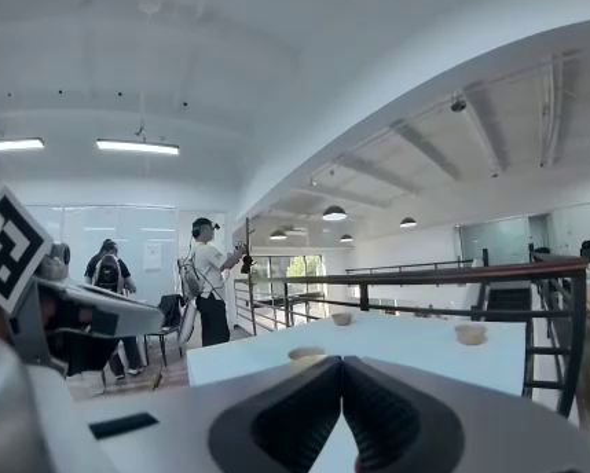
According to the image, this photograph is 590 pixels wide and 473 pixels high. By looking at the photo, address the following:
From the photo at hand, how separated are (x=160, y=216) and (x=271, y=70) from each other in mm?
3073

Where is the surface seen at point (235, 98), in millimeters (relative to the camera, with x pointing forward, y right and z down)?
(3092, -1014, -2189)

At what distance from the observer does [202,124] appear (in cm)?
343.2

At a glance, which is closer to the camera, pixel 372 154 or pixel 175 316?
pixel 175 316

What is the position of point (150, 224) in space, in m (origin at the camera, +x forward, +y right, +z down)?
(3.652, -2.674, -0.248)

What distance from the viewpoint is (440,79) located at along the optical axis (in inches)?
35.79

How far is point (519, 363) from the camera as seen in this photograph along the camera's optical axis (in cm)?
28.1

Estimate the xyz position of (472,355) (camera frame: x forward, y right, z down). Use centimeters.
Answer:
(41.3, 50.8, 35.2)

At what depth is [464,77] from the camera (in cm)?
83.7

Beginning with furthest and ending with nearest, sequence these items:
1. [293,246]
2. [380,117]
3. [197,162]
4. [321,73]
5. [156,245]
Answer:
1. [293,246]
2. [197,162]
3. [156,245]
4. [321,73]
5. [380,117]

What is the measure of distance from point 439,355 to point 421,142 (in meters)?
4.912

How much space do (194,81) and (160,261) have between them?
2981 mm

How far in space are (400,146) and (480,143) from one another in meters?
1.942

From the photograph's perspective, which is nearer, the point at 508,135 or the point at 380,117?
the point at 380,117

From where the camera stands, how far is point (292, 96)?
2.566 m

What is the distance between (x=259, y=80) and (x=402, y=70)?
7.753 ft

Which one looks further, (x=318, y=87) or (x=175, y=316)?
(x=175, y=316)

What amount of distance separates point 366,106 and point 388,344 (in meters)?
1.603

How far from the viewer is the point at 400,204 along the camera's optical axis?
591.6 centimetres

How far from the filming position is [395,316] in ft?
3.246

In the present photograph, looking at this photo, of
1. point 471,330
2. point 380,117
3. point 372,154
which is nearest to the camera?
point 471,330

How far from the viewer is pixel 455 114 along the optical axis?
2893 millimetres

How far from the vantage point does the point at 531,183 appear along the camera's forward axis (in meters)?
3.215
